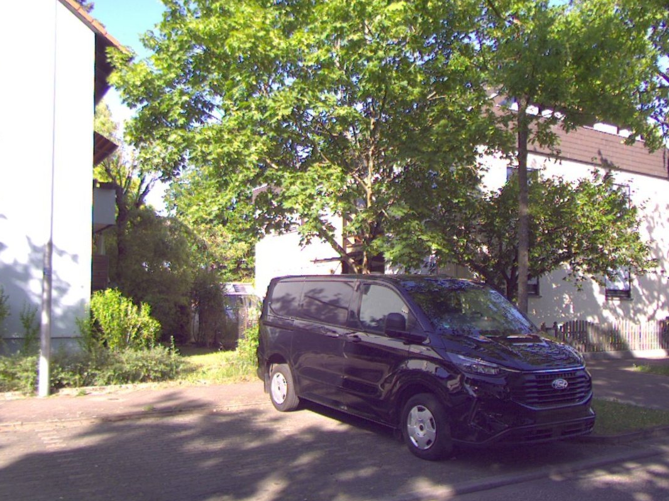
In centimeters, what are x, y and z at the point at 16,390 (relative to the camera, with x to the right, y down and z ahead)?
(-495, 208, 922)

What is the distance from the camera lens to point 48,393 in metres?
9.22

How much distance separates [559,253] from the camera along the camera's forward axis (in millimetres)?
18099

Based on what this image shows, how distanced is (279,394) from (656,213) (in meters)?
21.3

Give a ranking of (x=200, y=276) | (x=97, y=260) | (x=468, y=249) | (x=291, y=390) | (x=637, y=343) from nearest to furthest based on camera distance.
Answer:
(x=291, y=390) < (x=97, y=260) < (x=468, y=249) < (x=637, y=343) < (x=200, y=276)

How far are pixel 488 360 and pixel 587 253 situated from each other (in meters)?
13.7

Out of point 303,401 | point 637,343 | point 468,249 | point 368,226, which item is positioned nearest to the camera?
point 303,401

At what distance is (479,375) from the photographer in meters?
5.97

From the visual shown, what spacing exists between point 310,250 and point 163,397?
1713 cm

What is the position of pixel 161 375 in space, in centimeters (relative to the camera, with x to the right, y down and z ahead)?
(-311, 214, 1082)

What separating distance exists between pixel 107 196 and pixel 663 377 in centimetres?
1383

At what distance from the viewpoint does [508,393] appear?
20.1 feet

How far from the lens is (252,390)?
382 inches

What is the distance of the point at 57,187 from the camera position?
12.5m

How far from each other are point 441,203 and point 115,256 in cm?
998

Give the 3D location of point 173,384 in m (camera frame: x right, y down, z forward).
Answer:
(-2.74, 2.18, 10.23)

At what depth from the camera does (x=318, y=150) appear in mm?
11491

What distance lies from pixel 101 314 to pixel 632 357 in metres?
13.5

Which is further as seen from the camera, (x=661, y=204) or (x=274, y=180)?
(x=661, y=204)

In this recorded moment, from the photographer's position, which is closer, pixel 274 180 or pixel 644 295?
pixel 274 180

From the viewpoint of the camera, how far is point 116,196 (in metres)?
19.6

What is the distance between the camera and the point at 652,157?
25032 millimetres

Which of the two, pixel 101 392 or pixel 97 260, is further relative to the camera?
pixel 97 260
